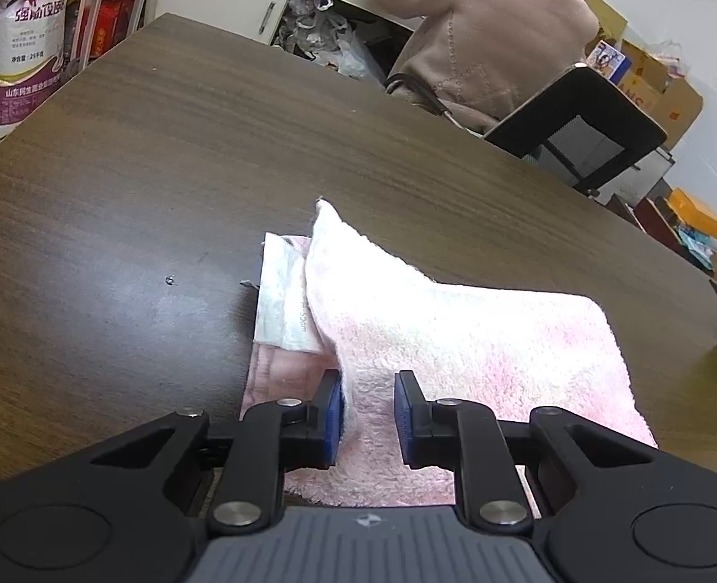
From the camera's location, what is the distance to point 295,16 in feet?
4.151

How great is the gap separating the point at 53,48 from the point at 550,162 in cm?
151.3

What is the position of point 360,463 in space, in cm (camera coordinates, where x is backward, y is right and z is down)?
(-15.0, 0.0, 5.9)

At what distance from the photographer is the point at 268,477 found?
0.231ft

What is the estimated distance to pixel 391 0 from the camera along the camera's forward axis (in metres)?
0.988

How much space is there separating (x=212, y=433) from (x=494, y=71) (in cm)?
106.0

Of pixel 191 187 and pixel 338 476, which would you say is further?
pixel 191 187

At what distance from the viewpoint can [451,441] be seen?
0.308ft

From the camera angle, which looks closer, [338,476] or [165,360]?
[338,476]

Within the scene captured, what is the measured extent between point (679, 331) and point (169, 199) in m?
0.535

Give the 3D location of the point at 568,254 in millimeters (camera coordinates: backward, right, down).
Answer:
(-412, 205, -34)

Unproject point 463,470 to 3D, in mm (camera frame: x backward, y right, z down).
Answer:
(-73, 18, 31)

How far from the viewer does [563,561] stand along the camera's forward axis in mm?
47

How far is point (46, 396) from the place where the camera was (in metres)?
0.135

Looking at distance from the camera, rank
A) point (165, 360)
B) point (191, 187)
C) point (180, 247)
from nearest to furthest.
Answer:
point (165, 360) → point (180, 247) → point (191, 187)

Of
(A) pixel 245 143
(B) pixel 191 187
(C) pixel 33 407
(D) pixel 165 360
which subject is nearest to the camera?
(C) pixel 33 407

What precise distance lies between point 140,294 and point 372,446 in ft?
0.383

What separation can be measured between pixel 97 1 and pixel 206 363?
4.724 ft

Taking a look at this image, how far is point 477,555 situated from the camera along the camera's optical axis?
51mm

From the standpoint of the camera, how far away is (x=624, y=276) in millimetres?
456

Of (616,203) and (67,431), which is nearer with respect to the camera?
(67,431)

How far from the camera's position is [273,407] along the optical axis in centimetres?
9.8

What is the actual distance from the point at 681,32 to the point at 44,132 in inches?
101.72
